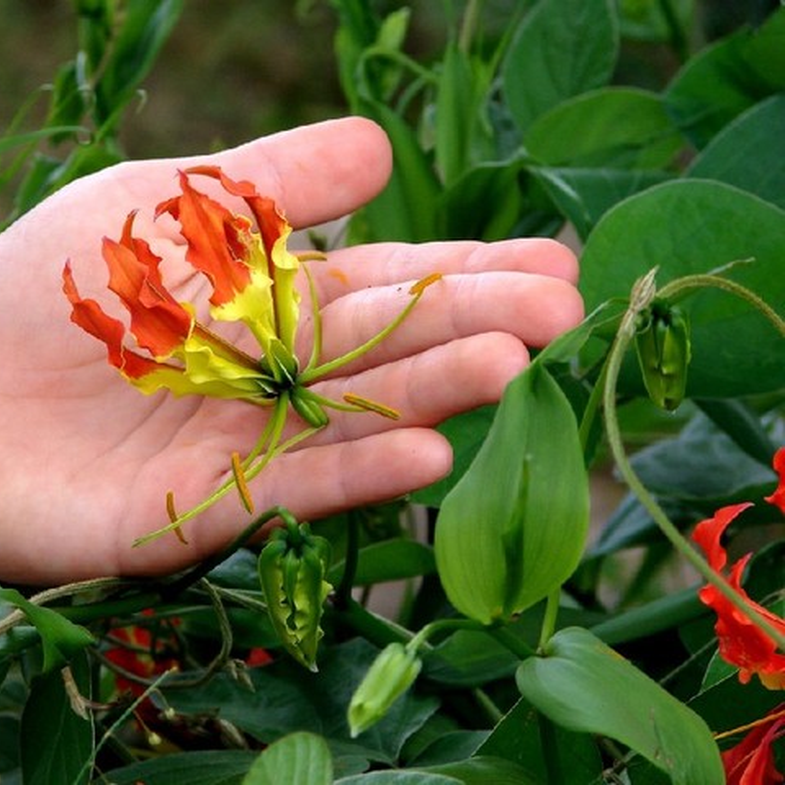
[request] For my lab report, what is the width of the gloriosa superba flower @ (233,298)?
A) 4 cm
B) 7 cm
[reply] B
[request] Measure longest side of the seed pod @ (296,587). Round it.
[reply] 3 cm
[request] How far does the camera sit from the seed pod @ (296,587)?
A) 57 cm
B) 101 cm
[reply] A
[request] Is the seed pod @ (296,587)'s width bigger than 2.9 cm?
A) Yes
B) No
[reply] B
